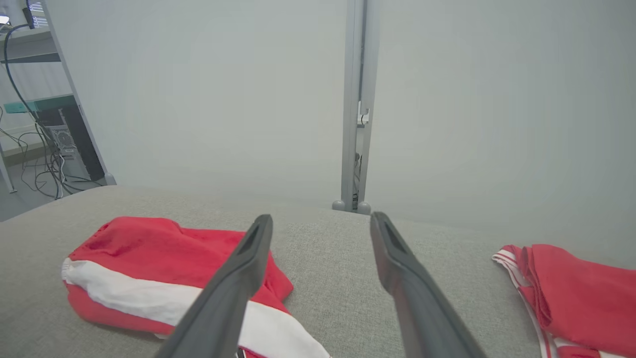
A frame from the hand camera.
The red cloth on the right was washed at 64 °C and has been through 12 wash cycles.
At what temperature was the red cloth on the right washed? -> 64 °C
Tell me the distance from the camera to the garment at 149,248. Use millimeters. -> approximately 244 millimeters
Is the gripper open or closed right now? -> The gripper is open.
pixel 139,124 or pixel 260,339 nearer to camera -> pixel 260,339
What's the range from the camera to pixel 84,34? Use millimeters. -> approximately 729 millimeters
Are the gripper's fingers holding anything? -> No, nothing.
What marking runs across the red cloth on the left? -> A broad white stripe
